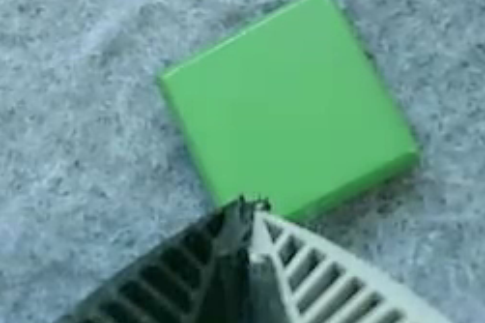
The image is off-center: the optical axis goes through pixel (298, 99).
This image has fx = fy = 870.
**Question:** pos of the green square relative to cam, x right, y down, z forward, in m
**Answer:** -0.001, 0.002, 0.151

